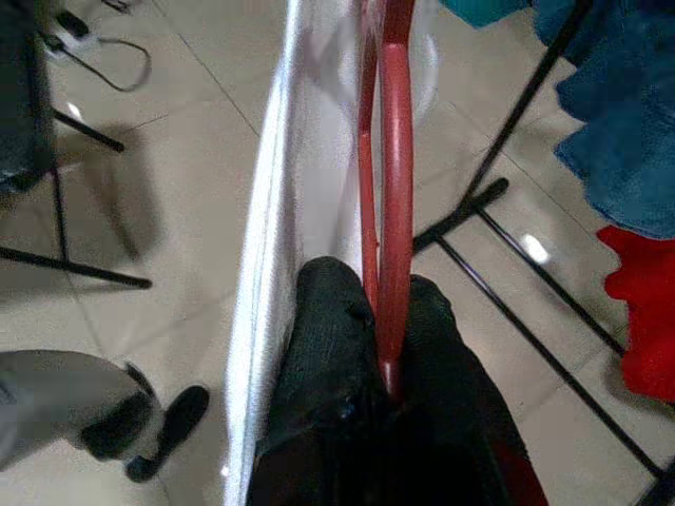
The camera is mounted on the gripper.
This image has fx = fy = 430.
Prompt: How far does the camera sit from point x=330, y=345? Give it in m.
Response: 0.063 m

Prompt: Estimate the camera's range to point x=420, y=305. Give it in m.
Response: 0.074 m

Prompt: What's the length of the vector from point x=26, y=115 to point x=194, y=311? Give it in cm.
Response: 45.2 cm

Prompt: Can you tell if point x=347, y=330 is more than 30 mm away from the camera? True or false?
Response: true

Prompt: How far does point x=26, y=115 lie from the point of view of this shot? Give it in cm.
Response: 67.0 cm

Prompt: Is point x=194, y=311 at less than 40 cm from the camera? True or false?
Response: false

